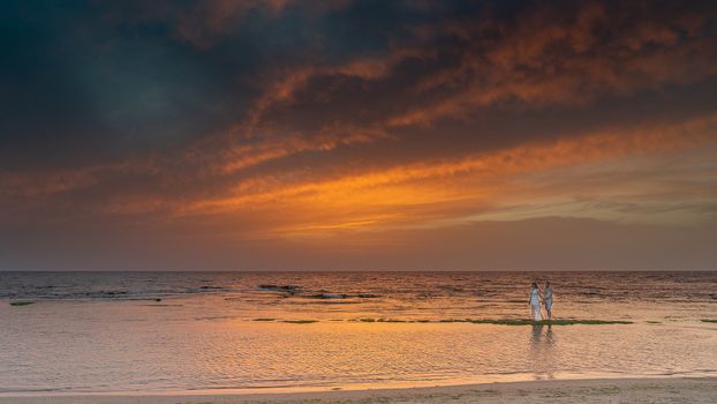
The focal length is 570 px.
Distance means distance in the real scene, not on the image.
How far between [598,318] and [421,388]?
31.8 m

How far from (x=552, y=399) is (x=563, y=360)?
891cm

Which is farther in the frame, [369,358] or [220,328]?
[220,328]

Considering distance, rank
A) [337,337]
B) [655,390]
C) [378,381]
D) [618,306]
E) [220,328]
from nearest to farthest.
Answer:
1. [655,390]
2. [378,381]
3. [337,337]
4. [220,328]
5. [618,306]

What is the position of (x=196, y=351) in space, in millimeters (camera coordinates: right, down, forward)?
(-7368, 6791, 26000)

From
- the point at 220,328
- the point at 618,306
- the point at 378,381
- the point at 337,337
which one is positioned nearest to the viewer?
the point at 378,381

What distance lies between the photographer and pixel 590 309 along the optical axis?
54531mm

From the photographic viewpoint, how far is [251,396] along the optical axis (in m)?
16.5

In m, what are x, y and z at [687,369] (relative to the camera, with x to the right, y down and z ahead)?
(12.09, 6.16, 21.00)

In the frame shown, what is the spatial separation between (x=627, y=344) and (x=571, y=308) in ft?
97.2

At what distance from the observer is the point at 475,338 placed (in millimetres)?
30016

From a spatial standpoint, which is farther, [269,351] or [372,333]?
[372,333]

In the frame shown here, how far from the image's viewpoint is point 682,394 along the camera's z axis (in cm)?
1552

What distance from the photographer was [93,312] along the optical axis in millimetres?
50469

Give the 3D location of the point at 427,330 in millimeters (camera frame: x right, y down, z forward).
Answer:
(4140, 7759, 34500)

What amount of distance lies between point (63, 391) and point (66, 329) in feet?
66.0

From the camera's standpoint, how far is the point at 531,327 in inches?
1412

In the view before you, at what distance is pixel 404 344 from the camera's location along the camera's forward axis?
1099 inches

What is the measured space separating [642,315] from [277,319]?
97.9 feet

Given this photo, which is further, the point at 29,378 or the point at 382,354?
the point at 382,354

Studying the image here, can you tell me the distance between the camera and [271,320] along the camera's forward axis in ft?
140

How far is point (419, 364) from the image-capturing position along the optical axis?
22344 mm

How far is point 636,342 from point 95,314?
4086 centimetres
